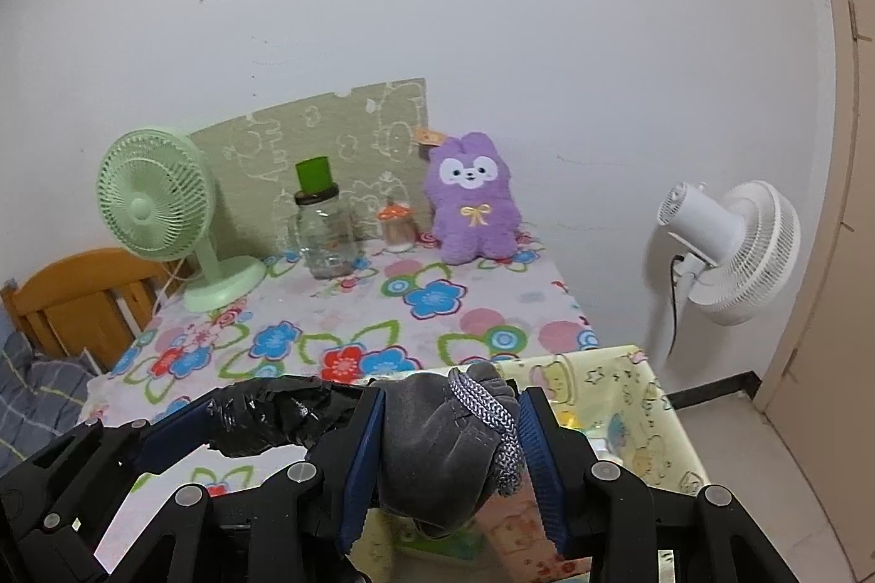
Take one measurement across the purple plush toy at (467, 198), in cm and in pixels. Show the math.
Physical span ≈ 12.0 cm
Edges: (433, 205), (509, 191)
Span in the image = √((509 - 433)² + (205 - 191)²) = 77 px
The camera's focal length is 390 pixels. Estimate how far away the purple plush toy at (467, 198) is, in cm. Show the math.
Depth = focal length × physical span / span in the image = 390 × 12.0 / 77 = 60.8 cm
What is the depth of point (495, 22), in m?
0.521
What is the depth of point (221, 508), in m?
0.066
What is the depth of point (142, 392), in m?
0.394
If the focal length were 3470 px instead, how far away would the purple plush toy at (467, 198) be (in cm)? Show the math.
Depth = focal length × physical span / span in the image = 3470 × 12.0 / 77 = 540.8 cm
